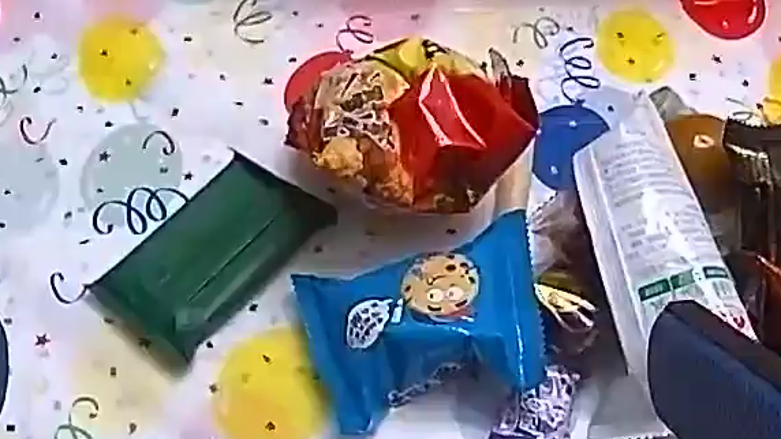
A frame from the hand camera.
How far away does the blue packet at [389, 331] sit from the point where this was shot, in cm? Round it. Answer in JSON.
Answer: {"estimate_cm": 33}
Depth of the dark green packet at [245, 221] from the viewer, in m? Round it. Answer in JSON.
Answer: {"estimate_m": 0.39}
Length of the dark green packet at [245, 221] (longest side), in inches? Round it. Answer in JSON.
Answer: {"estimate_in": 3}
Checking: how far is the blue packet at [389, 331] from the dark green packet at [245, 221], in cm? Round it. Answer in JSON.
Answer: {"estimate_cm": 9}
